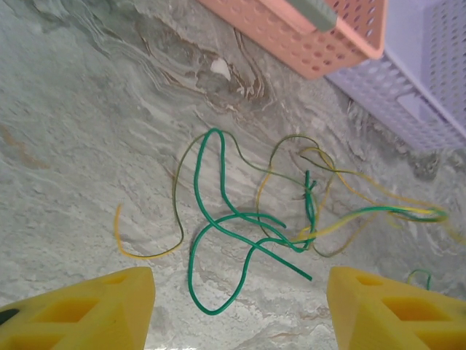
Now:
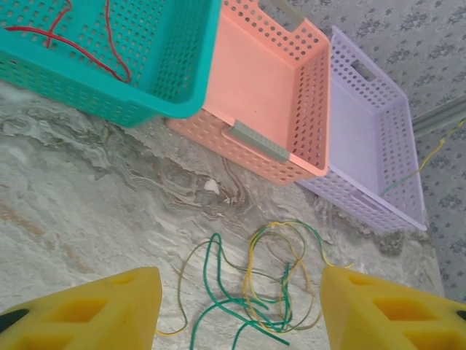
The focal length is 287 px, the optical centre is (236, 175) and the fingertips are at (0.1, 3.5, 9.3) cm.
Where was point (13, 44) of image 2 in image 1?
out of view
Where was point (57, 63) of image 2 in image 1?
out of view
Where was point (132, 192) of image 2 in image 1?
[104, 59]
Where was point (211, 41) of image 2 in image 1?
out of view
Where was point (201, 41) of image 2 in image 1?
out of view
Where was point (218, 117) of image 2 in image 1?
out of view
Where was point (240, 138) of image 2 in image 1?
out of view
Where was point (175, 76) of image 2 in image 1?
out of view
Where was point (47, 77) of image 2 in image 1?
out of view
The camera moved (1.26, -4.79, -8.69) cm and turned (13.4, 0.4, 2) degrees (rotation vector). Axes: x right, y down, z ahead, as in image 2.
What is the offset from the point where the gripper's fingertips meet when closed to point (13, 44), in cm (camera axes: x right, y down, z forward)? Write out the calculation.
In image 1: out of view, so can't triangulate
Depth by eye ≈ 18.4 cm
Right of the camera ≈ -14.5 cm
Down from the camera ≈ -8.5 cm
Offset = (right, down, depth) − fingertips = (-14.5, -8.5, 18.4) − (0.1, 3.5, 9.3) = (-14.6, -12.0, 9.1) cm
Would the fingertips close on that exact spot? no
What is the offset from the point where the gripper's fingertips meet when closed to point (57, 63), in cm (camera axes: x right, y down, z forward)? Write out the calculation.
In image 1: out of view, so can't triangulate
Depth by eye ≈ 19.7 cm
Right of the camera ≈ -12.5 cm
Down from the camera ≈ -7.8 cm
Offset = (right, down, depth) − fingertips = (-12.5, -7.8, 19.7) − (0.1, 3.5, 9.3) = (-12.6, -11.3, 10.4) cm
Would the fingertips close on that exact spot? no
